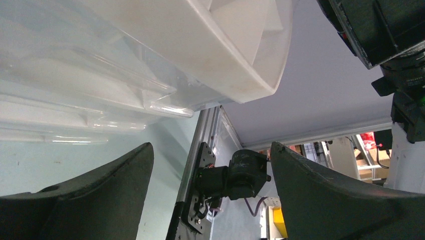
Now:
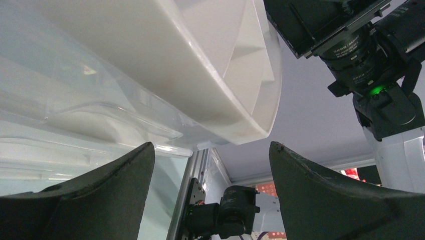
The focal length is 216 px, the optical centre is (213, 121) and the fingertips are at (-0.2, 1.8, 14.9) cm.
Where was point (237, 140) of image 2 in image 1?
[239, 97]
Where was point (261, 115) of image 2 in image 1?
[264, 67]
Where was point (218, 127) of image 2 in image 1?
[213, 78]
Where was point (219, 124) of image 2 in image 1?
[213, 74]
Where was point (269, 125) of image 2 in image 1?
[275, 80]
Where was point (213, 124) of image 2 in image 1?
[207, 75]
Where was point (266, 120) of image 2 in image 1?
[271, 75]
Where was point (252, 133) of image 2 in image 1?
[256, 88]
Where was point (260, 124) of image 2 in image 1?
[264, 78]
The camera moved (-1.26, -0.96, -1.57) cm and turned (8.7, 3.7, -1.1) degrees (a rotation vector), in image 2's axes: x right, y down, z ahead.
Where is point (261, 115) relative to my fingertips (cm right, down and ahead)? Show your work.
Match in image 1: (264, 67)
Lens distortion: small
Without the rotation = (264, 67) rotated by (-8.7, -3.7, 1.1) degrees = (249, 102)
Shift in y = 102 − 115 = -13 px
Pixels from centre = 102 − 121 = -19 px
Depth = (focal length × move down − pixels from centre × move ahead) / shift = (216 × (-0.96) − (-19) × (-1.57)) / (-13) = (-207.36 − 29.83) / (-13) = -237.19 / (-13) = 18.2 cm
Right of the camera = (x − centre x) × depth / focal length = (261 − 213) × 18.2 / 216 = 4.0 cm
Down from the camera = (y − centre y) × depth / focal length = (115 − 121) × 18.2 / 216 = -0.5 cm
Offset = (right, down, depth) − fingertips = (4.0, -0.5, 18.2) − (-0.2, 1.8, 14.9) = (4.2, -2.3, 3.3) cm
Between the fingers? no
